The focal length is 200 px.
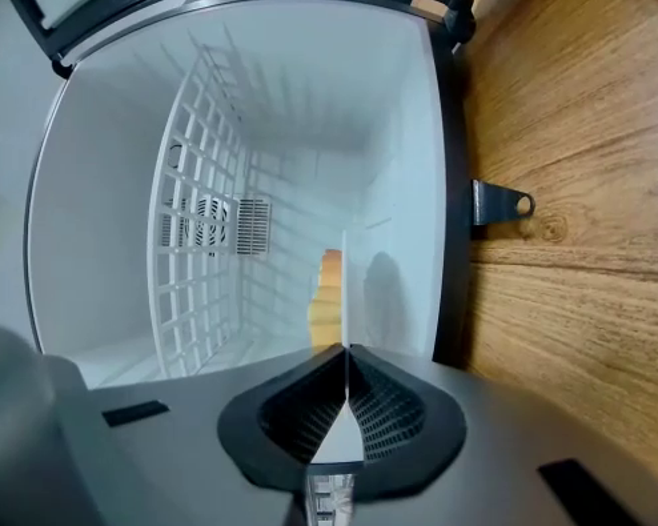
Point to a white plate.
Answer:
[344,293]

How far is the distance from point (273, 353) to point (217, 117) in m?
0.324

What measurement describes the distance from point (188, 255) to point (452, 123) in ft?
0.895

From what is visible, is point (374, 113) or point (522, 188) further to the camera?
point (374, 113)

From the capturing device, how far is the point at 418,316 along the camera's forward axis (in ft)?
0.427

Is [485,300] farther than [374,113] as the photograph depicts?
No

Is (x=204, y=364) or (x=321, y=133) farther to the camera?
(x=321, y=133)

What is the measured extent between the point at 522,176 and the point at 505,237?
44 millimetres

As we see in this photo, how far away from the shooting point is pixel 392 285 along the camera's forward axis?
0.178 metres

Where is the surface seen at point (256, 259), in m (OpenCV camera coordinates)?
(-0.117, -0.006, 0.318)

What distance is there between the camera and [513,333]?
9.8cm

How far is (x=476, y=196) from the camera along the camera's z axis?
110 millimetres

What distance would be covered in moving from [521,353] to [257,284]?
0.331m

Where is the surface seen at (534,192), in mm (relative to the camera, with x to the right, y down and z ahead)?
(124, -42, 82)

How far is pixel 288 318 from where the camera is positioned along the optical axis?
326mm

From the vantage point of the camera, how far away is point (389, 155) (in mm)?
187

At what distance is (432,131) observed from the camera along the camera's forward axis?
11.2 cm

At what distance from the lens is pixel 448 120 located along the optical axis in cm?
10.7
